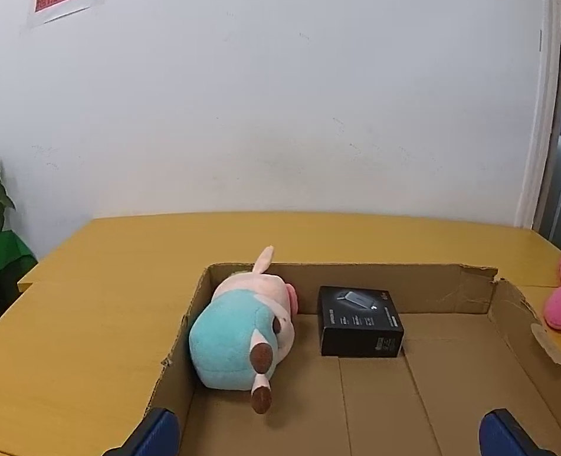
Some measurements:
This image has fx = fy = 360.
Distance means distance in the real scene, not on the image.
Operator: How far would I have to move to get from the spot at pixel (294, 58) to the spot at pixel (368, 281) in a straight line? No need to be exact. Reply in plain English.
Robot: My estimate is 0.63 m.
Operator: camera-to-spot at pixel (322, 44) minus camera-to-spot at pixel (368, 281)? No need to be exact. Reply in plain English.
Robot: I'd say 0.34 m.
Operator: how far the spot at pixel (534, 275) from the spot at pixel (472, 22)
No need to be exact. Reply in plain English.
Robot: About 0.71 m apart.
